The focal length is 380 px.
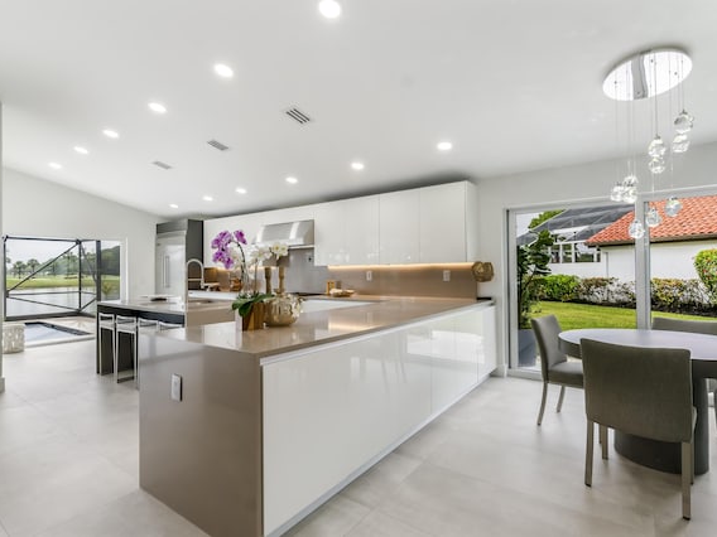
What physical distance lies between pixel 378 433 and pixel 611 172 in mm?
3394

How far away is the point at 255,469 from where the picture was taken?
1539 millimetres

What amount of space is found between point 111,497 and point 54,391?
251cm

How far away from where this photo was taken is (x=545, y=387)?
3.00m

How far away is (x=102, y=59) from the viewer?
3.07 m

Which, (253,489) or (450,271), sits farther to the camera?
(450,271)

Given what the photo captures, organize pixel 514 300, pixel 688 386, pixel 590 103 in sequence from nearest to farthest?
pixel 688 386 → pixel 590 103 → pixel 514 300

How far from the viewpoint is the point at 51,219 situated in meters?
6.52

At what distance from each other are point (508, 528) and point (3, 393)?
15.7ft

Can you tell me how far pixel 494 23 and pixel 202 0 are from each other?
1.77m

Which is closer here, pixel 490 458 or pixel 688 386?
pixel 688 386

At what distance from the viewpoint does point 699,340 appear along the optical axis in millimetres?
2425

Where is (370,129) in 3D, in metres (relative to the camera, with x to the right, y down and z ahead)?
(0.11, -1.31, 3.53)

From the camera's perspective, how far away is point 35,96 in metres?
3.82

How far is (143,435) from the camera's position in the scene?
7.02ft

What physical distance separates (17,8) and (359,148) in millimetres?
2802

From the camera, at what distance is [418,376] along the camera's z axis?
2.72 metres

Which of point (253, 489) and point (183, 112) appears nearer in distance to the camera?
point (253, 489)

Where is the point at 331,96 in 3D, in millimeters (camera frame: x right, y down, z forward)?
(-223, -1414, 3083)

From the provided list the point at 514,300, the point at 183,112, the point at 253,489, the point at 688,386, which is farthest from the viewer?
the point at 514,300

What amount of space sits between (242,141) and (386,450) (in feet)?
11.1

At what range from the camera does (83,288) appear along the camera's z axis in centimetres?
844

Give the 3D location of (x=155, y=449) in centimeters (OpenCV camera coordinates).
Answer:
(-110, 98, 204)
